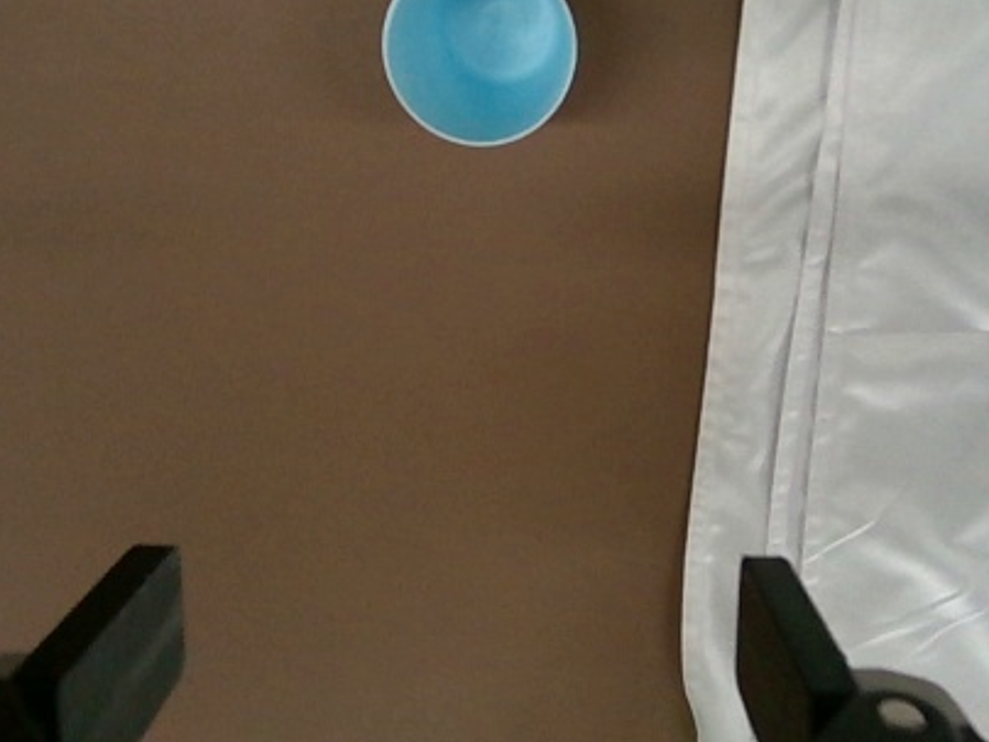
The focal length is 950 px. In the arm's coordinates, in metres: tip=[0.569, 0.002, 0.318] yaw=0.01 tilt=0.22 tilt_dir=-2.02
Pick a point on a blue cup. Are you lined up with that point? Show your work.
Blue cup: pixel (478, 23)
Spot straight below the gripper: (564, 184)
Error right in the image ≈ -0.039 m
Error up in the image ≈ 0.078 m
Image right, in the arm's axes = (cos(yaw), sin(yaw)) = (cos(0.01), sin(0.01)) = (1.000, 0.010)
Image up, in the arm's axes = (-sin(yaw), cos(yaw)) = (-0.010, 1.000)
Move = error right × image right + error up × image up = -0.039 × (1.000, 0.010) + 0.078 × (-0.010, 1.000) = (-0.040, 0.078) m
Goal = tip + move = (0.569, 0.002) + (-0.040, 0.078) = (0.529, 0.080) m
Length of the move = √((-0.040)² + 0.078²) = 0.088 m
Lined up (within 0.02 m)? 0.088 ≥ 0.02, so no
